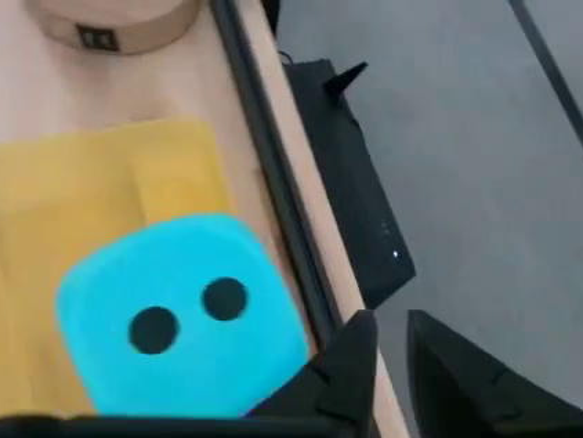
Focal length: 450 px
What's the remaining forward stroke to the cyan die near (x=176, y=332), in m? No need to be exact. Digits only.
Answer: 0.05
In the wrist camera image, does the gripper need to move up or down to point straight at the cyan die near (x=176, y=332)?
Answer: down
Does the cyan die near (x=176, y=332) lie left or right of the jaws?
Answer: left
